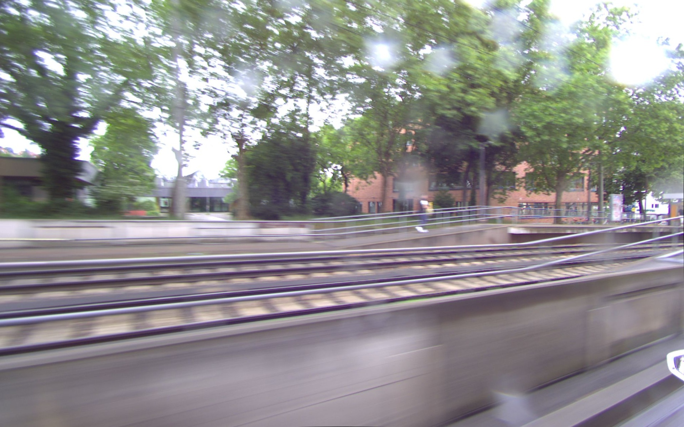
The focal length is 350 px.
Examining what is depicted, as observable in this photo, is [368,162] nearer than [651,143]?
No

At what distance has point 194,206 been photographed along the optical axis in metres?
58.7

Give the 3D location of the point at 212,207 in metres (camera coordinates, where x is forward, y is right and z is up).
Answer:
(60.17, -22.76, 1.46)

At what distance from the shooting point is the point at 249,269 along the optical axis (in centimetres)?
808

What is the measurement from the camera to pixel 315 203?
25835mm

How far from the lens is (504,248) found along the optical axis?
596 inches

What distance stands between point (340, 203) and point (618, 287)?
2382cm

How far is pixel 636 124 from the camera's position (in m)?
26.9

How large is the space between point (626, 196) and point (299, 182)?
129 ft

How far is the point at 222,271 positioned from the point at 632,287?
23.5 feet

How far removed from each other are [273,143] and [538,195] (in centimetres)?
3850

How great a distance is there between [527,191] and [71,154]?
138ft

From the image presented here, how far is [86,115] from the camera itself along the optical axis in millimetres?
24437

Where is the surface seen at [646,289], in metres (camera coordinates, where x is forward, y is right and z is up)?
(3.67, 3.16, -0.74)

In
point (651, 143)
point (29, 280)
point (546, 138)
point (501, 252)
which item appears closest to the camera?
point (29, 280)

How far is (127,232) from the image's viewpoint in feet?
35.4

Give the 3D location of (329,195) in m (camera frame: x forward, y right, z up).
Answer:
(26.88, -1.15, 1.50)

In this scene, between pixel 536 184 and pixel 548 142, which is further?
pixel 536 184

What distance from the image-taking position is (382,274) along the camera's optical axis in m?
7.89

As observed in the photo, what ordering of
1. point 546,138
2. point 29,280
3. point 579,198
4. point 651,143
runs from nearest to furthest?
1. point 29,280
2. point 546,138
3. point 651,143
4. point 579,198

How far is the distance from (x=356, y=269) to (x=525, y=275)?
4667mm

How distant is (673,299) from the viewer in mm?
4060

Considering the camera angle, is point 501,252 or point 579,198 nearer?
point 501,252
